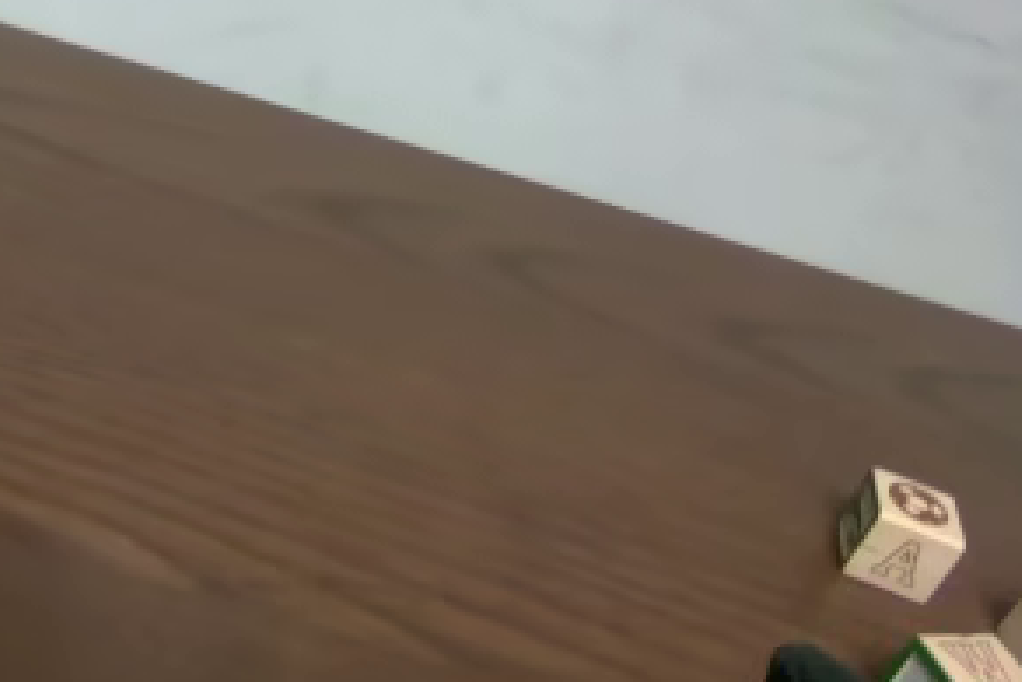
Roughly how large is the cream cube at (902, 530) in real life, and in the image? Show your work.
Physical size ≈ 3.8 cm
Opposite edges: (881, 584), (921, 483)
Size in pixels = √((921 - 881)² + (584 - 483)²) = 109 px
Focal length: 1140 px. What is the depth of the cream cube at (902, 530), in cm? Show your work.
Distance = focal length · physical size / size in pixels = 1140 · 3.8 / 109 = 39.7 cm
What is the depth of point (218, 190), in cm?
51.4
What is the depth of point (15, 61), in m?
0.571
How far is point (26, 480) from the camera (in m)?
0.337
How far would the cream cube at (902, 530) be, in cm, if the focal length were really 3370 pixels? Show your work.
Distance = focal length · physical size / size in pixels = 3370 · 3.8 / 109 = 117.5 cm
